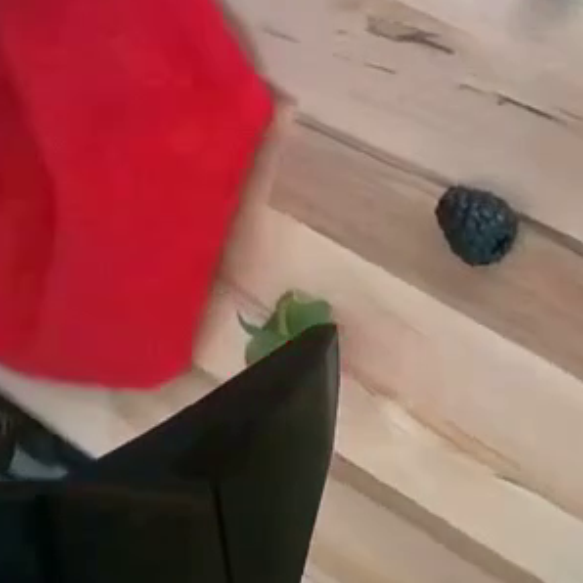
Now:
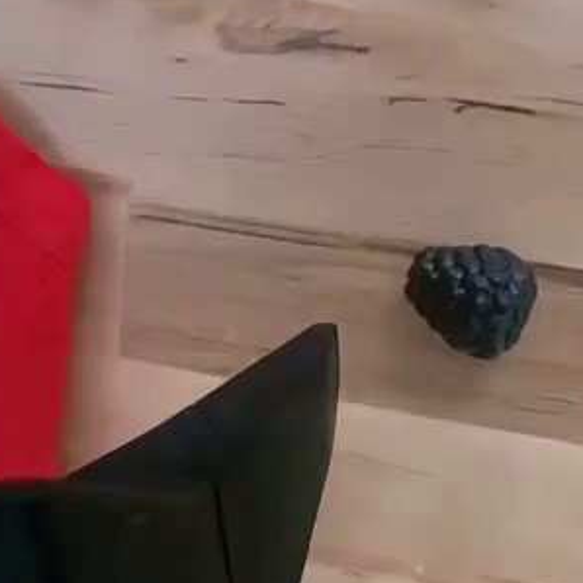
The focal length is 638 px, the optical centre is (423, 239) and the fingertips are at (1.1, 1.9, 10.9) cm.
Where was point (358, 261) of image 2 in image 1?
[416, 183]
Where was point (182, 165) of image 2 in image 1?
[329, 97]
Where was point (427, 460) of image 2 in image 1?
[428, 328]
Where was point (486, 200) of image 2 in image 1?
[507, 166]
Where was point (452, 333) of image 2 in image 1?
[455, 243]
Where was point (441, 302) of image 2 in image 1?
[450, 220]
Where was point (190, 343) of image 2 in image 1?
[308, 208]
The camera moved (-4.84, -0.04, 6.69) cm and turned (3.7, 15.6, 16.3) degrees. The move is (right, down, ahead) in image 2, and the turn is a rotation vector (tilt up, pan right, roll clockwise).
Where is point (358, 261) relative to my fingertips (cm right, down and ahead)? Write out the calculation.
Same point in image 1: (416, 183)
Lens distortion: small
With the camera's turn undone = (416, 183) rotated by (-3.7, -15.6, -16.3) degrees = (230, 252)
Shift in x = 230 − 358 = -128 px
Pixels from centre = 230 − 423 = -193 px
Depth = (focal length × move right − pixels from centre × move ahead) ÷ shift = (638 × (-4.84) − (-193) × 6.69) ÷ (-128) = (-3087.92 − (-1291.17)) ÷ (-128) = -1796.75 ÷ (-128) = 14.0 cm
Right of the camera = (x − centre x) × depth ÷ focal length = (358 − 423) × 14.0 ÷ 638 = -1.4 cm
Down from the camera = (y − centre y) × depth ÷ focal length = (261 − 239) × 14.0 ÷ 638 = 0.5 cm
Offset = (right, down, depth) − fingertips = (-1.4, 0.5, 14.0) − (1.1, 1.9, 10.9) = (-2.5, -1.4, 3.1) cm
If I closed now, would that point be between the fingertips? no
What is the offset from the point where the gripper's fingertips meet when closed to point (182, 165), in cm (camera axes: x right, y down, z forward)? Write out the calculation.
Same point in image 1: (329, 97)
Lens distortion: small
With the camera's turn undone = (329, 97) rotated by (-3.7, -15.6, -16.3) degrees = (109, 189)
Shift in x = 109 − 182 = -73 px
Pixels from centre = 109 − 423 = -314 px
Depth = (focal length × move right − pixels from centre × move ahead) ÷ shift = (638 × (-4.84) − (-314) × 6.69) ÷ (-73) = (-3087.92 − (-2100.66)) ÷ (-73) = -987.26 ÷ (-73) = 13.5 cm
Right of the camera = (x − centre x) × depth ÷ focal length = (182 − 423) × 13.5 ÷ 638 = -5.1 cm
Down from the camera = (y − centre y) × depth ÷ focal length = (165 − 239) × 13.5 ÷ 638 = -1.6 cm
Offset = (right, down, depth) − fingertips = (-5.1, -1.6, 13.5) − (1.1, 1.9, 10.9) = (-6.2, -3.5, 2.6) cm
If I closed now, would that point be between the fingertips? no
